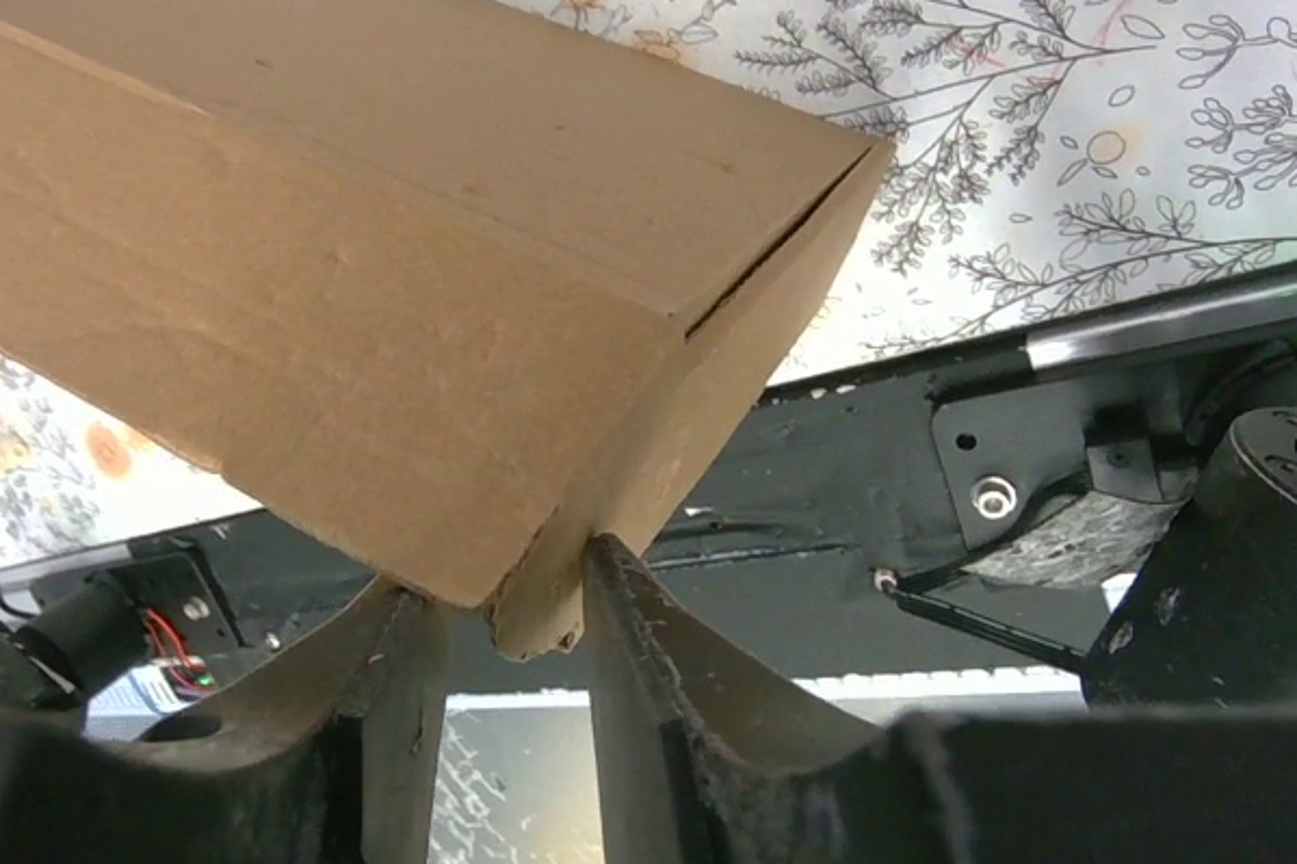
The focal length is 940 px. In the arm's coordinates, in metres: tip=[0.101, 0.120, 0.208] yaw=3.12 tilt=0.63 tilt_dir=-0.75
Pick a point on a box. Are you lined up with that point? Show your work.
Box: pixel (388, 237)
Going straight down, the gripper lands at: (819, 248)
Offset right in the picture ≈ -0.028 m
Offset up in the picture ≈ 0.045 m
Picture right, in the arm's axes = (cos(yaw), sin(yaw)) = (cos(3.12), sin(3.12)) = (-1.000, 0.022)
Picture up, in the arm's axes = (-sin(yaw), cos(yaw)) = (-0.022, -1.000)
Move = offset right × picture right + offset up × picture up = -0.028 × (-1.000, 0.022) + 0.045 × (-0.022, -1.000) = (0.027, -0.046) m
New position = tip + move = (0.101, 0.120) + (0.027, -0.046) = (0.128, 0.074) m
Length of the move = √(0.027² + (-0.046)²) = 0.053 m
Lined up (within 0.02 m)? 0.053 ≥ 0.02, so no
